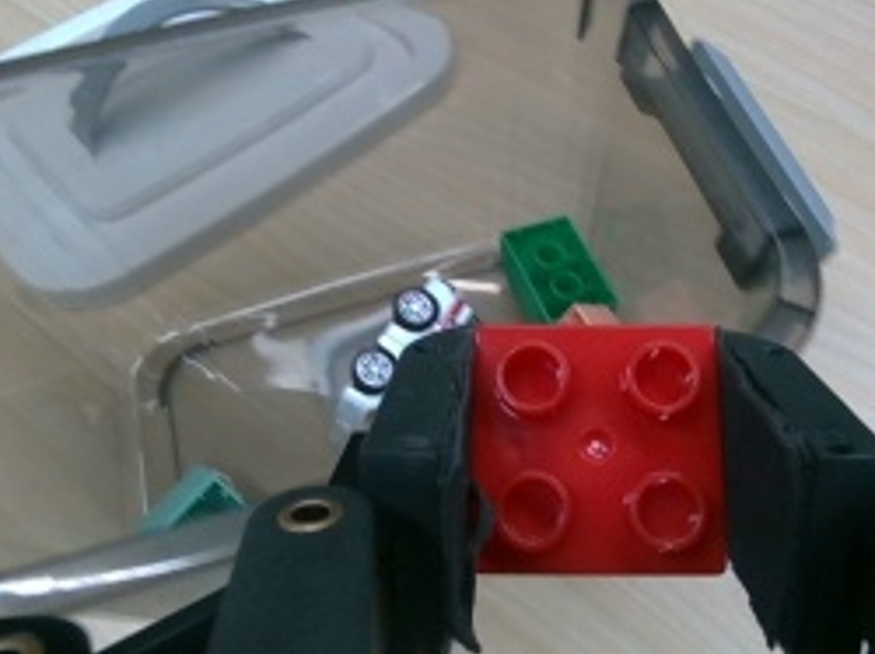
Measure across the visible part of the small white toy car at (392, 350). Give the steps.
Physical size: about 6.0 cm
Opposite edges: (336, 406), (453, 290)
Apparent size = sqrt((453 - 336)^2 + (406 - 290)^2) = 165 px
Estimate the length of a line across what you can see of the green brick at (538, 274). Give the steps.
Physical size: about 3.6 cm
Opposite edges: (508, 283), (592, 260)
Apparent size = sqrt((592 - 508)^2 + (283 - 260)^2) = 87 px
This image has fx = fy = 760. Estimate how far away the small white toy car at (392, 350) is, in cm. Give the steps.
Distance from the camera = focal length * physical size / apparent size = 760 * 6.0 / 165 = 27.6 cm
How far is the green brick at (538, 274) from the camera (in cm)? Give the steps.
Distance from the camera = focal length * physical size / apparent size = 760 * 3.6 / 87 = 31.4 cm
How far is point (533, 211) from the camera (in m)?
0.346
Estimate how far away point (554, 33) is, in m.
0.261
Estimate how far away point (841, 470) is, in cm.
7.0
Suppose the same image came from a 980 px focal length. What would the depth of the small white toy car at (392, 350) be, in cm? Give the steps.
Distance from the camera = focal length * physical size / apparent size = 980 * 6.0 / 165 = 35.6 cm
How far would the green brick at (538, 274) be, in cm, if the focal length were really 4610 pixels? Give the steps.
Distance from the camera = focal length * physical size / apparent size = 4610 * 3.6 / 87 = 190.8 cm
